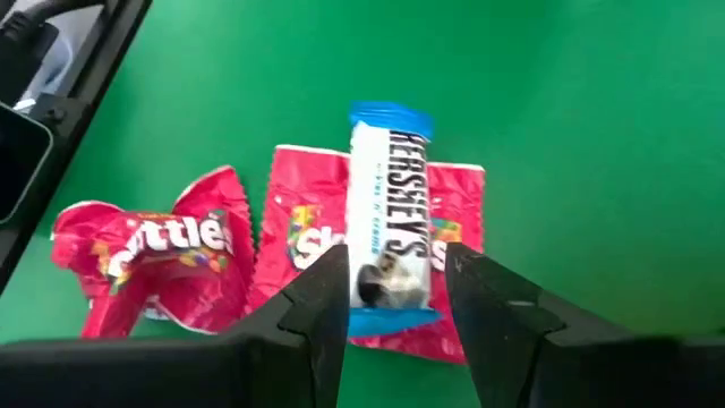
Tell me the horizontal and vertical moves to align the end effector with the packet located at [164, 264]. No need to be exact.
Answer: Correction is 3 inches left and 0 inches down.
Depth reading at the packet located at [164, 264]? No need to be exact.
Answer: Close to 5 inches.
